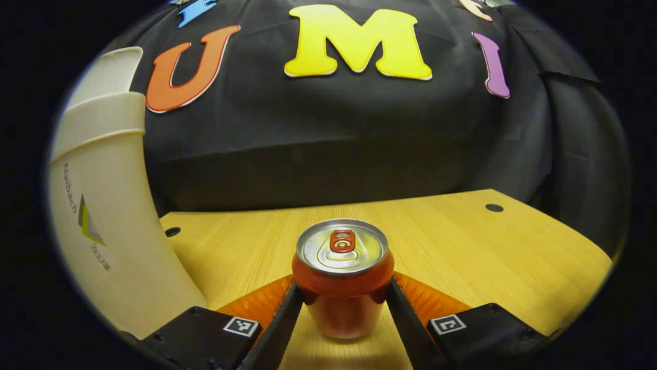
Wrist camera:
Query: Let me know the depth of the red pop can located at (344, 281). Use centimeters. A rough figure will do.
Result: 9 cm
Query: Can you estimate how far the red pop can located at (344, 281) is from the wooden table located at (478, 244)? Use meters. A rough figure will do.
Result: 0.31 m
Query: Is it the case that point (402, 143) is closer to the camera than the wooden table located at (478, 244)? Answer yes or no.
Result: no
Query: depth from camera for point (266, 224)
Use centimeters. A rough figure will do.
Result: 41 cm
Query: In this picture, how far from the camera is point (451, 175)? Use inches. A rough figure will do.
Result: 17 in
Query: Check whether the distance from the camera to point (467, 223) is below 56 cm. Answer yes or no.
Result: yes
